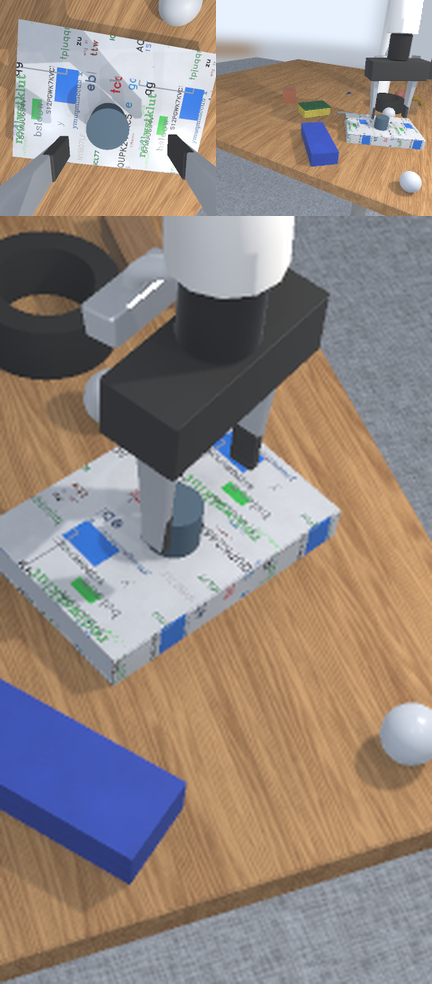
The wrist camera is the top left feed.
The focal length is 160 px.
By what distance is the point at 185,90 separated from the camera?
0.170 metres

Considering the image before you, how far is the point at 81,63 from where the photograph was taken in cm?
16.8

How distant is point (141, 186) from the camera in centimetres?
22.2

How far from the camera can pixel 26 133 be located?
18.1cm

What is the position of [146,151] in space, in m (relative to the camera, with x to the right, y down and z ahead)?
(0.045, 0.051, 0.183)

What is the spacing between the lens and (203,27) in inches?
7.27

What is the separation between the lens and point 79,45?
0.540 ft

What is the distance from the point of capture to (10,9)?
186 mm

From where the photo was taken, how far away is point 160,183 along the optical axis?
0.220m

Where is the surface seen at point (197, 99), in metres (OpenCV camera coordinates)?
(0.100, -0.010, 0.172)

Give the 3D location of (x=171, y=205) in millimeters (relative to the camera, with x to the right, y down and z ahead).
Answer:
(92, 140, 226)

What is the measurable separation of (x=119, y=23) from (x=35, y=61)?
0.331 ft

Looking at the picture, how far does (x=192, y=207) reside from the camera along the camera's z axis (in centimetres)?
22.7
